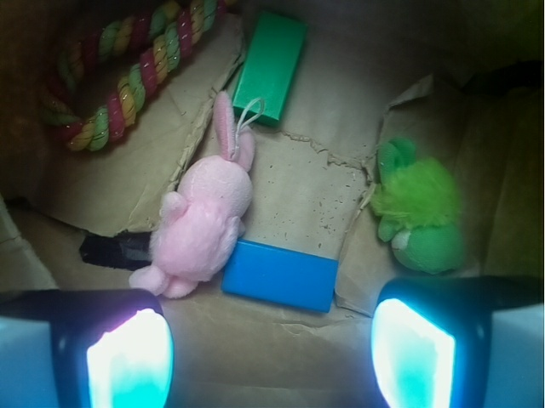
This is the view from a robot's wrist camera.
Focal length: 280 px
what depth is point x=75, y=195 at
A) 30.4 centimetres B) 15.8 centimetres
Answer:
B) 15.8 centimetres
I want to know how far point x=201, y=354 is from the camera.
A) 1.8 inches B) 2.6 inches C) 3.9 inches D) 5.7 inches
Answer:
D) 5.7 inches
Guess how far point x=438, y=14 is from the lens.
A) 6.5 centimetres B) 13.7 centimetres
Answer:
B) 13.7 centimetres
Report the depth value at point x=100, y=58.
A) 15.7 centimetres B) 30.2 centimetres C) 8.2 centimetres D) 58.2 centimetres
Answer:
A) 15.7 centimetres
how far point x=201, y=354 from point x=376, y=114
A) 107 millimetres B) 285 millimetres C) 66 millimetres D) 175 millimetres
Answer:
D) 175 millimetres
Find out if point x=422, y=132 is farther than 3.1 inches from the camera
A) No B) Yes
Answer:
B) Yes
